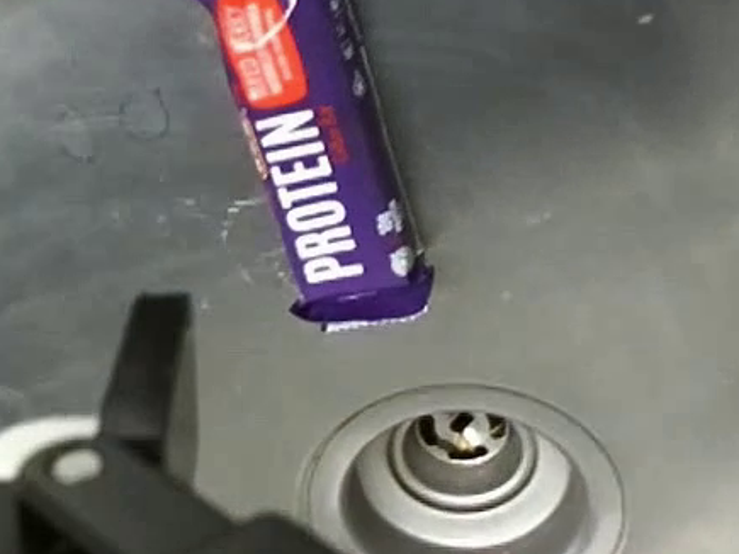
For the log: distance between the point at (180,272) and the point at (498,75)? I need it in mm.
about 121 millimeters
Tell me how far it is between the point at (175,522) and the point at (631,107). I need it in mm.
about 283 millimeters
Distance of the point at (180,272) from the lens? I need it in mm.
about 400 millimeters
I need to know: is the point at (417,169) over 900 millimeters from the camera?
nope
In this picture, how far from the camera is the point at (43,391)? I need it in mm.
about 425 millimeters
